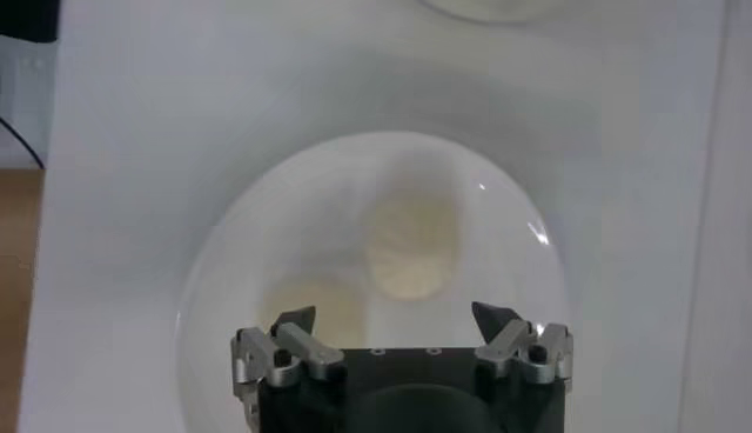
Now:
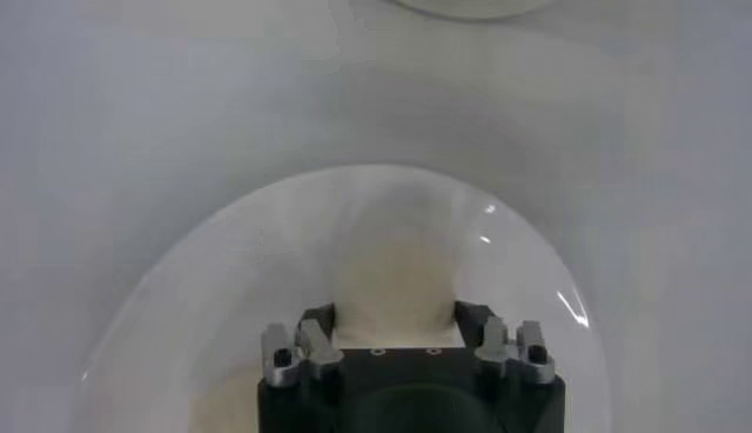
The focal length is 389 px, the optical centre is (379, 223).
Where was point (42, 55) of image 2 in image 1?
[156, 29]
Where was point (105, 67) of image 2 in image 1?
[201, 41]
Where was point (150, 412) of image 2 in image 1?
[229, 306]
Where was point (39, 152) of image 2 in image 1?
[151, 104]
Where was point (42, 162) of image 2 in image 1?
[153, 112]
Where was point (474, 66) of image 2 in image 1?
[483, 58]
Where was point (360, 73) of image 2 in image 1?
[394, 58]
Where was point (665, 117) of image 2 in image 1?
[632, 109]
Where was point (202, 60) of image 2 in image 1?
[274, 40]
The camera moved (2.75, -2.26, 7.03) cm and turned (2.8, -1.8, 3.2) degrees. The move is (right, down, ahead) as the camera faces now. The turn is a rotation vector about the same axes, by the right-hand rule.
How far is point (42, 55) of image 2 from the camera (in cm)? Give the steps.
In image 1: (156, 29)
Lens distortion: small
Corrected for the turn = (156, 29) rotated by (-2.8, 1.8, -3.2) degrees = (167, 67)
Shift in x = 167 - 42 = 125 px
Pixels from centre = 167 - 379 = -212 px
Depth = (focal length × move right - pixels from centre × move ahead) / shift = (389 × 2.75 - (-212) × 7.03) / 125 = (1069.75 - (-1490.36)) / 125 = 2560.11 / 125 = 20.5 cm
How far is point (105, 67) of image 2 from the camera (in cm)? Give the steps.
In image 1: (201, 41)
Lens distortion: small
Corrected for the turn = (201, 41) rotated by (-2.8, 1.8, -3.2) degrees = (210, 75)
Shift in x = 210 - 105 = 105 px
Pixels from centre = 210 - 379 = -169 px
Depth = (focal length × move right - pixels from centre × move ahead) / shift = (389 × 2.75 - (-169) × 7.03) / 105 = (1069.75 - (-1188.07)) / 105 = 2257.82 / 105 = 21.5 cm
